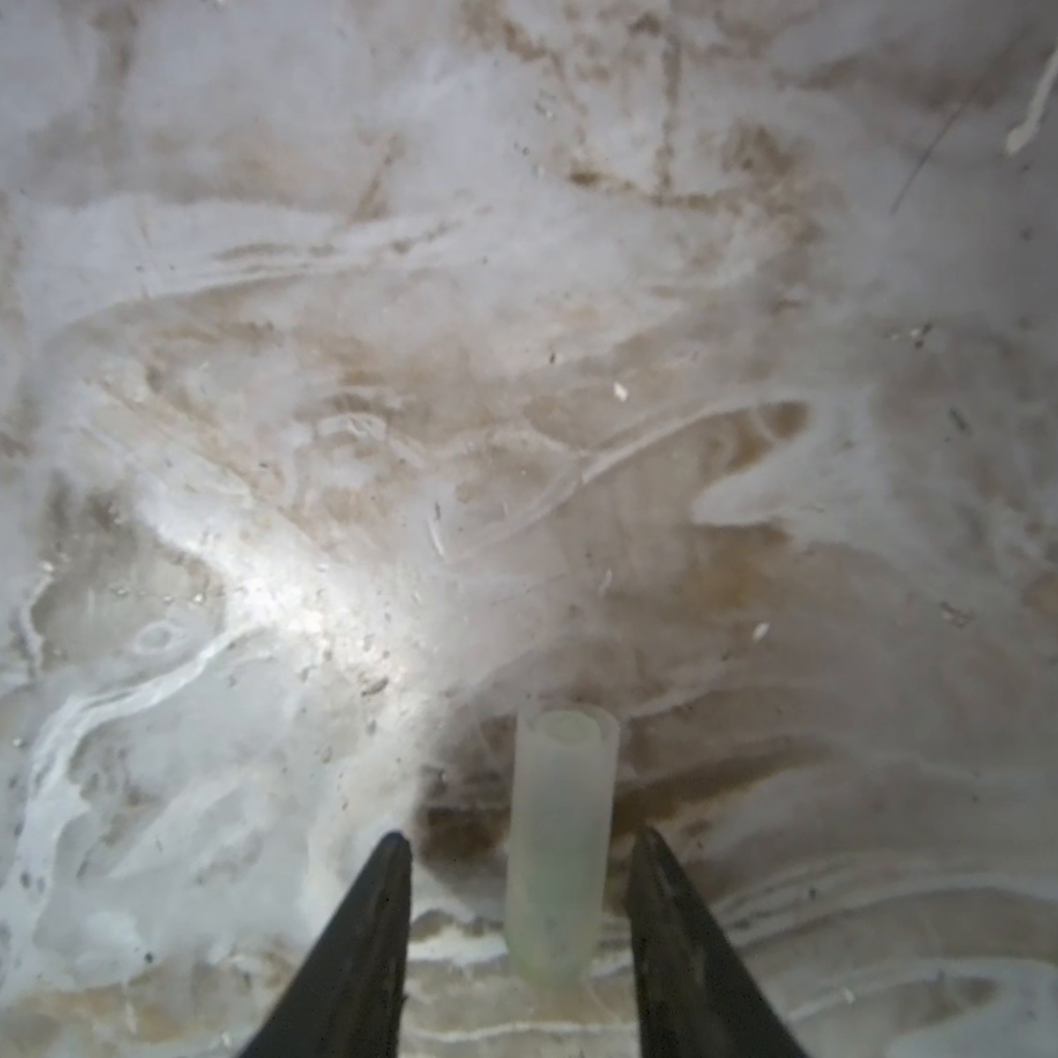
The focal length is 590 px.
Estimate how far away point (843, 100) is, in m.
0.078
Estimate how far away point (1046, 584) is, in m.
0.086
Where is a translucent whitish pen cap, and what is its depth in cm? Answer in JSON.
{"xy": [565, 740], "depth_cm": 9.6}
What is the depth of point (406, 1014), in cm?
10.8
